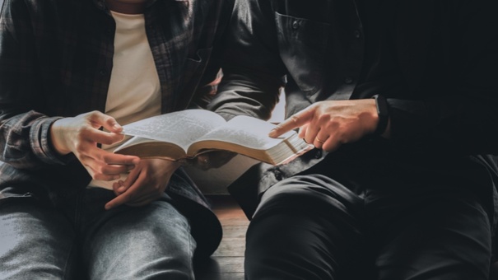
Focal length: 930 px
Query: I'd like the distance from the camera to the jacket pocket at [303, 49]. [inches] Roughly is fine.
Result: About 62 in from the camera.
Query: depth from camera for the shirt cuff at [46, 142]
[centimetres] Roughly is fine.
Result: Depth: 145 cm.
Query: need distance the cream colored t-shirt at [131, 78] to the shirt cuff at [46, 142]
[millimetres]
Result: Somewhere around 211 mm.
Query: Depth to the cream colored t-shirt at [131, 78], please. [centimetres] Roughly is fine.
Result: 159 cm.
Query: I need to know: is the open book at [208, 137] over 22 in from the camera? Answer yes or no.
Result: Yes.
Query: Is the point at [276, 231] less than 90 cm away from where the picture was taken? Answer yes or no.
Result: No.
